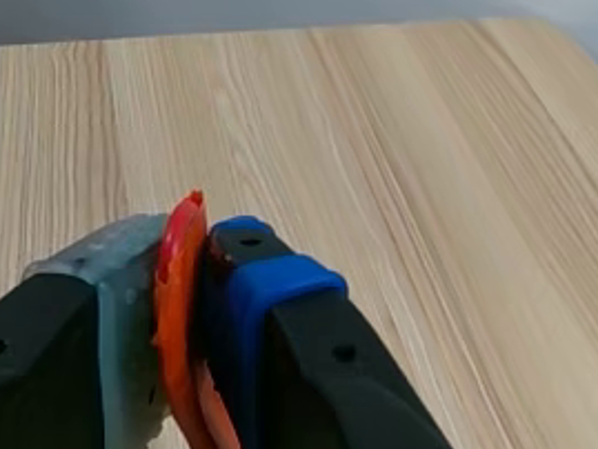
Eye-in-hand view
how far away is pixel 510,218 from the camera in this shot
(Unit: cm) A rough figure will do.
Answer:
57 cm
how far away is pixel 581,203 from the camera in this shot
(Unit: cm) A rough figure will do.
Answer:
59 cm
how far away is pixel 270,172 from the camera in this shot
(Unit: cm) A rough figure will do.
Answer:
59 cm
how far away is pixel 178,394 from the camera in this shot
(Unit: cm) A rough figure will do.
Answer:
12 cm
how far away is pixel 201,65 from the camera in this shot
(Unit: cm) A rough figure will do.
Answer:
67 cm
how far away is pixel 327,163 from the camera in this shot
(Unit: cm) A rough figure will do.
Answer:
60 cm
